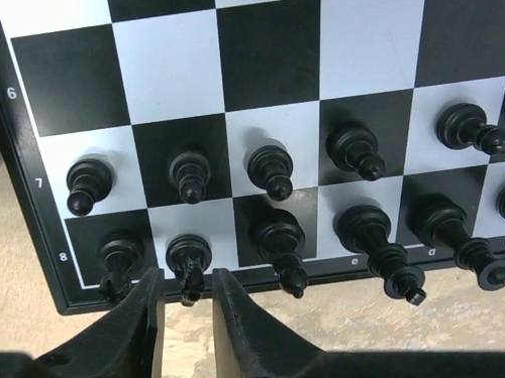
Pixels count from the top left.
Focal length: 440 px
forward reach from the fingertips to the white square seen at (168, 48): 0.047 m
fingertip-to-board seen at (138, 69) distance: 0.069 m
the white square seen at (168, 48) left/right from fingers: Left 0.006 m
